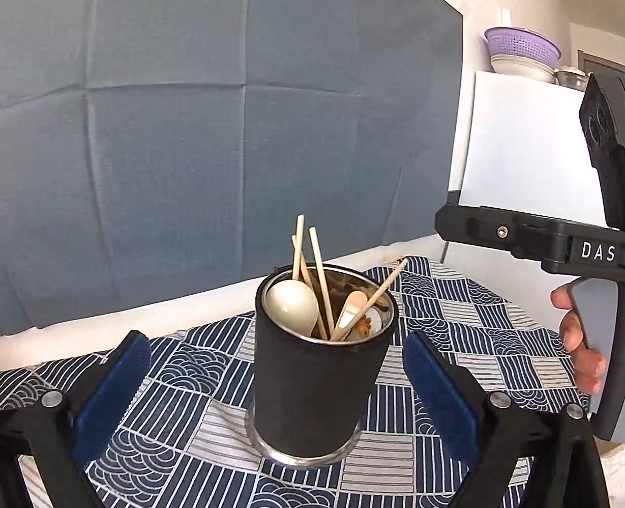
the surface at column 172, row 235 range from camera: 392 mm
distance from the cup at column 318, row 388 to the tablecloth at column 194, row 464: 153 mm
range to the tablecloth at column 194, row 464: 227 mm
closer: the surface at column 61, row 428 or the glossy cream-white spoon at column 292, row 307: the surface at column 61, row 428
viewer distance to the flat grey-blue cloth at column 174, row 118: 327 mm
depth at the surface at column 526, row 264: 702 mm
